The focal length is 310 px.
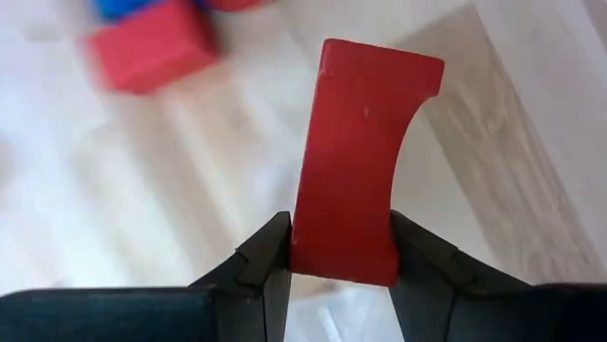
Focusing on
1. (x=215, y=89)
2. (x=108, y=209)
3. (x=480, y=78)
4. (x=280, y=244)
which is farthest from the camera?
(x=108, y=209)

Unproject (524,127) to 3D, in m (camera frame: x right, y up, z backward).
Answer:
(0.118, 0.023, -0.164)

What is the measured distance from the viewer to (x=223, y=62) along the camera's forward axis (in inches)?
7.37

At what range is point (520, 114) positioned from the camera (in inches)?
6.45

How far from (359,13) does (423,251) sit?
14.5 cm

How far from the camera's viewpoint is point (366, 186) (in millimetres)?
86

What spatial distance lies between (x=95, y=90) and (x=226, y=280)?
200mm

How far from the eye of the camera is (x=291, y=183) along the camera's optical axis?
18.8 centimetres

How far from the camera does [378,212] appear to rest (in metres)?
0.086

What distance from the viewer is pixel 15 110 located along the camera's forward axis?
0.702ft

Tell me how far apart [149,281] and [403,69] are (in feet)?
0.688

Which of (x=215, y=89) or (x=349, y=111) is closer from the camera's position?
(x=349, y=111)

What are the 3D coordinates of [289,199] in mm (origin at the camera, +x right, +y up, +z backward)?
(-8, -17, -189)

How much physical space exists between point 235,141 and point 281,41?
65mm

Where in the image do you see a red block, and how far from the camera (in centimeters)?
[358,161], 8.7 centimeters

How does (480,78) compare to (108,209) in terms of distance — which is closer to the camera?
(480,78)

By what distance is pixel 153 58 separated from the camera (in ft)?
0.534

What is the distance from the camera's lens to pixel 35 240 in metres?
0.222
